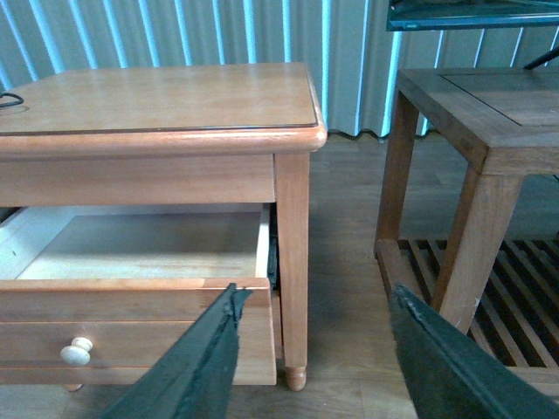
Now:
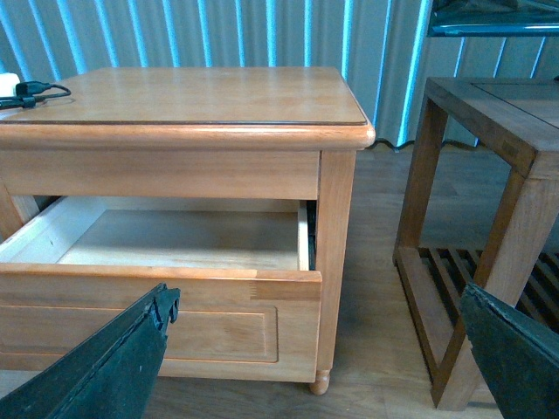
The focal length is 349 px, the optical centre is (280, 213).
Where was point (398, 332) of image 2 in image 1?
[377, 325]
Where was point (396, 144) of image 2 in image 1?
[381, 134]
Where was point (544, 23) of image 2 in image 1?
[501, 15]
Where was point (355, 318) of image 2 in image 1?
[334, 312]
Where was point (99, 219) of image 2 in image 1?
[67, 226]
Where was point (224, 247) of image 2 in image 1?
[190, 250]
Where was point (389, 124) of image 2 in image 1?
[372, 114]
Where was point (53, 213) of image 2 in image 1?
[14, 224]
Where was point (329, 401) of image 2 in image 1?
[307, 397]
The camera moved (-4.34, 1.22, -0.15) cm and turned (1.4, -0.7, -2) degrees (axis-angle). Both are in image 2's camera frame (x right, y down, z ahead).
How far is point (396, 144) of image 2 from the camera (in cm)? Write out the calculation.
Match in image 1: (381, 134)
Lens distortion: small
With the camera's turn undone = (381, 134) rotated by (-1.4, 0.7, 2) degrees = (388, 146)
Shift in x = 388 - 396 = -8 px, too small to triangulate
Depth by eye ≈ 163.0 cm
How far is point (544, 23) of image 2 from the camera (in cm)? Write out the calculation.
Match in image 1: (501, 15)
Lens distortion: small
With the camera's turn undone = (501, 15) rotated by (-1.4, 0.7, 2) degrees = (511, 32)
Shift in x = 511 - 544 = -33 px
Pixels from centre = 511 - 280 = 231 px
Depth = (focal length * move right - pixels from centre * move ahead) / shift = (349 * (-4.34) - 231 * (-0.15)) / (-33) = (-1514.66 - (-34.65)) / (-33) = -1480.01 / (-33) = 44.8 cm
